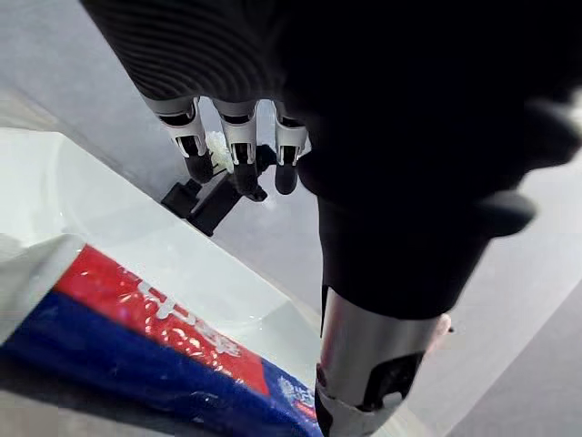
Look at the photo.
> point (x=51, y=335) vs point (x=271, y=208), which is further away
Point (x=271, y=208)
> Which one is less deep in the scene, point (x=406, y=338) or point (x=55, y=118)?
Point (x=406, y=338)
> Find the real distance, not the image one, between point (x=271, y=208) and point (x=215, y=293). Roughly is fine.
Approx. 21 centimeters
